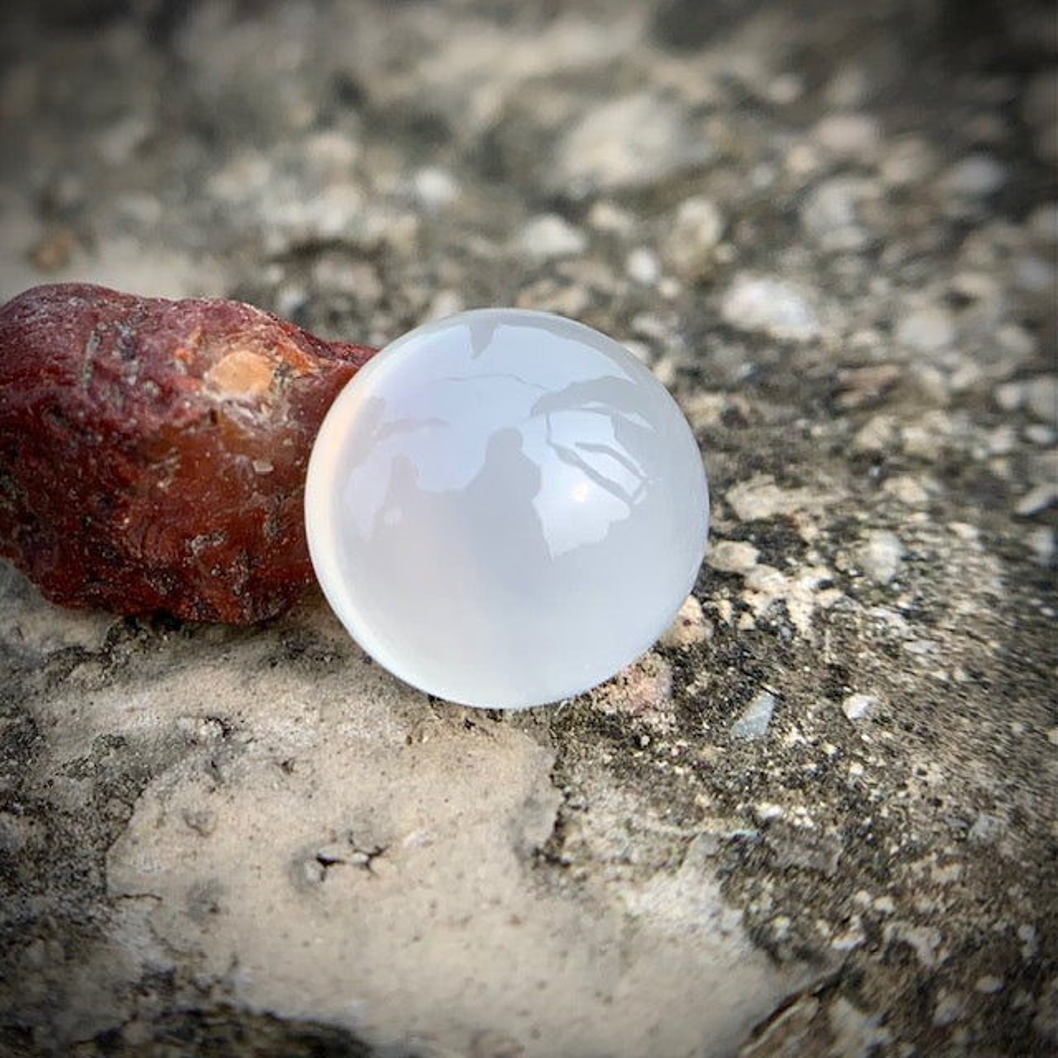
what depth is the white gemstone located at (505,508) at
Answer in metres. Approximately 0.064 m
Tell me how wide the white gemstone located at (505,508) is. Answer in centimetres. Approximately 1.4 cm
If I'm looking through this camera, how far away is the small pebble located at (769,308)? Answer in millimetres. Approximately 87 mm
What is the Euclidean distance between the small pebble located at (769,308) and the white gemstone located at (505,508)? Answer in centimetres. Approximately 2.8 cm
